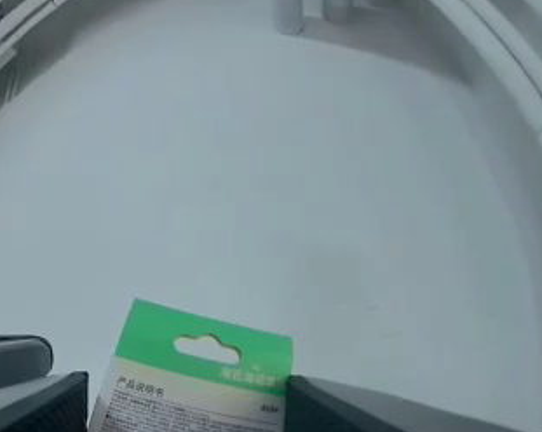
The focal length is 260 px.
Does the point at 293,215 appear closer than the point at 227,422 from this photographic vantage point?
No

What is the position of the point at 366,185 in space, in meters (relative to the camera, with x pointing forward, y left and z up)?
(0.730, -0.258, 0.083)

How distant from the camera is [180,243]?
2.341 feet

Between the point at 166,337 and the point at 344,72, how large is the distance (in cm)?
96.5

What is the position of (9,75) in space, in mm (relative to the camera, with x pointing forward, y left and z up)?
(1170, 1691, 1086)

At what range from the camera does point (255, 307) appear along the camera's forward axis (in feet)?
2.135

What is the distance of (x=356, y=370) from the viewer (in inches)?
23.30

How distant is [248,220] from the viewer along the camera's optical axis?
2.367 feet

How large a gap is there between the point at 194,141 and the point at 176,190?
17.2 cm

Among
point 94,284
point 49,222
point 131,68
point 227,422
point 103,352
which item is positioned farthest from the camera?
point 131,68

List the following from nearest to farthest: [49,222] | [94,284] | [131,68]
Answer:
[94,284] < [49,222] < [131,68]

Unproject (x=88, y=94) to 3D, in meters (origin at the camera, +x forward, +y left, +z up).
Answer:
(0.950, 0.766, 0.576)

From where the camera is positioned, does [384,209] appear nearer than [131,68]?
Yes

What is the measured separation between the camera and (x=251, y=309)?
2.130 feet

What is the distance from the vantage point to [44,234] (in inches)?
30.08

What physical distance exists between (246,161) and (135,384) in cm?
74.2

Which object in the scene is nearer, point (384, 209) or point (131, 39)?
point (384, 209)

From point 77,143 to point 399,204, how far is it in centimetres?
114.5

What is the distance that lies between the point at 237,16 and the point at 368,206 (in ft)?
2.976

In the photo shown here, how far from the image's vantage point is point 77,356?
619 mm

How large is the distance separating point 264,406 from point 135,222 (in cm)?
79.2

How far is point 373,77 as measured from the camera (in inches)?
32.90

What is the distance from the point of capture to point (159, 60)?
95.1cm
